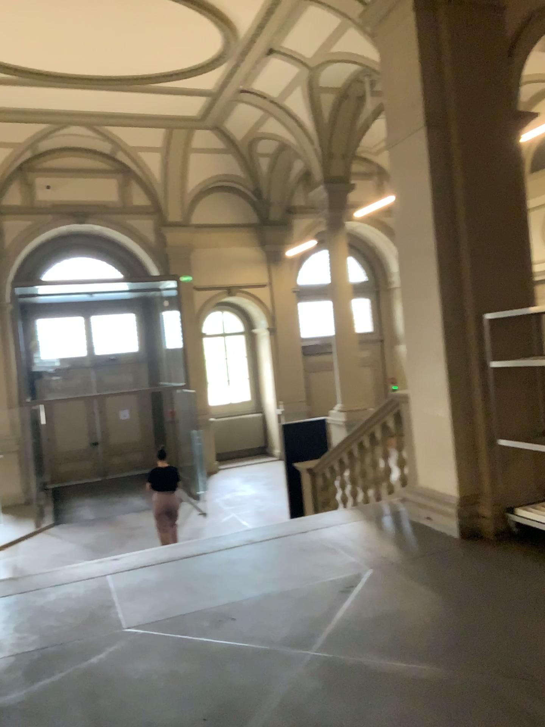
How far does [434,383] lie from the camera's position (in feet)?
16.4

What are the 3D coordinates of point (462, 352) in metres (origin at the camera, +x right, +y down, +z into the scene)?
(1.43, -0.07, 4.66)

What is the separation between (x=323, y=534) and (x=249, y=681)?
7.12ft

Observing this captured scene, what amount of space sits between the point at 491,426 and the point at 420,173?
6.61ft

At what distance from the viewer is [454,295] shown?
4.64 metres

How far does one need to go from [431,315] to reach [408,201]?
91 centimetres

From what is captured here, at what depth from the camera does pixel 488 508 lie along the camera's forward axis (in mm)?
4664

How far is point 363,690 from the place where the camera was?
8.79 feet

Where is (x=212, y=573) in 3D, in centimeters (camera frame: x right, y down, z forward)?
(-42, 147, 425)

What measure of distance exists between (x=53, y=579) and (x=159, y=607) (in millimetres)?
1126

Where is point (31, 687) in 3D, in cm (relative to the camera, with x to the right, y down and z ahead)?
(-117, 157, 295)

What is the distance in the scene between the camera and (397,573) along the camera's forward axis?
3963 millimetres

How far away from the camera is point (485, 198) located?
15.1 ft

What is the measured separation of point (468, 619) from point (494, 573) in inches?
26.6

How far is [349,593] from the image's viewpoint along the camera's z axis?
3717 millimetres

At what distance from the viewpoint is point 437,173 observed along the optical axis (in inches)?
185

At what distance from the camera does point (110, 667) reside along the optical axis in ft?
10.1
